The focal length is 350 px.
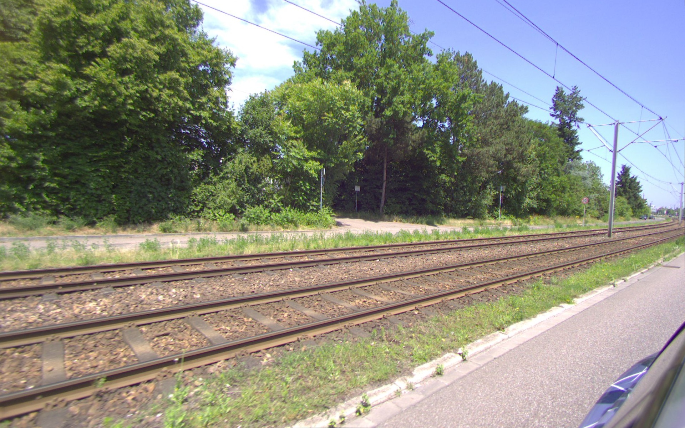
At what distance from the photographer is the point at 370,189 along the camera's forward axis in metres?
32.6

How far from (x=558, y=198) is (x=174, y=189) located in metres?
47.4

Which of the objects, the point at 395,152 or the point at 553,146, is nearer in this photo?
the point at 395,152

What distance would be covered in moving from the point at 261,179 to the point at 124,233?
9.15m

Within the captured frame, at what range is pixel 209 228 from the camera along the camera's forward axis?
16.2 metres

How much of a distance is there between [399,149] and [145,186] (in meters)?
19.7

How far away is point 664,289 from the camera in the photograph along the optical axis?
23.4 feet

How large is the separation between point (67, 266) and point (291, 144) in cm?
1485

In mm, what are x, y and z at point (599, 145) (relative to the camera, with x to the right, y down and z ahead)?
(17559, -4156, 23728)

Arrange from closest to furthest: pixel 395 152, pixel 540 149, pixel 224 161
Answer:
pixel 224 161 → pixel 395 152 → pixel 540 149

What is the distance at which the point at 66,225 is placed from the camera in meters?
13.2

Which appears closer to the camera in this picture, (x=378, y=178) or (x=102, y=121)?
(x=102, y=121)

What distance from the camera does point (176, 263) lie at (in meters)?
7.87

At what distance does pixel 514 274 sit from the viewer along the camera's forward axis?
8.45 metres

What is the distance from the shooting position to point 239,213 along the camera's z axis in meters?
18.4

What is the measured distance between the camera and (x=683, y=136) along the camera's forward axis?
20801mm

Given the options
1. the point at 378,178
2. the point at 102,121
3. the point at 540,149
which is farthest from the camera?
the point at 540,149

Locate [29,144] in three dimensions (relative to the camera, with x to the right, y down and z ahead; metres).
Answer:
(-11.28, -2.30, 12.97)

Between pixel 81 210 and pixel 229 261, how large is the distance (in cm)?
953

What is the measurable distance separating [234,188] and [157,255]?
31.3 feet

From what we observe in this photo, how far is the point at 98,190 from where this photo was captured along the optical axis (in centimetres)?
1426

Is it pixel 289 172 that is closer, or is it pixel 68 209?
pixel 68 209

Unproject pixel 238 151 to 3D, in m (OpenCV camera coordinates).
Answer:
(-5.11, -2.91, 18.20)
